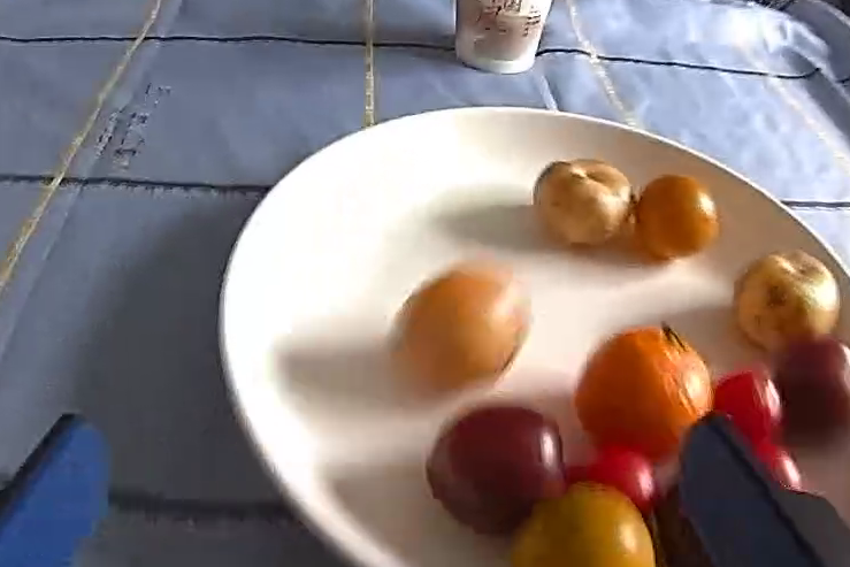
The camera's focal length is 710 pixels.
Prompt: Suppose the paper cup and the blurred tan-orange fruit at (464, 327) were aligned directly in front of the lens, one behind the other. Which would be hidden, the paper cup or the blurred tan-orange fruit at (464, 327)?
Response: The paper cup.

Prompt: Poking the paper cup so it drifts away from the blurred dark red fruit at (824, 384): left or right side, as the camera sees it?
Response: Right.

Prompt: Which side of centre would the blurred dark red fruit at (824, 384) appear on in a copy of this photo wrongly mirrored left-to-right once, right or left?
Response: Left.

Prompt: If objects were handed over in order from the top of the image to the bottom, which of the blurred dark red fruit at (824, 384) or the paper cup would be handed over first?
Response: The paper cup.

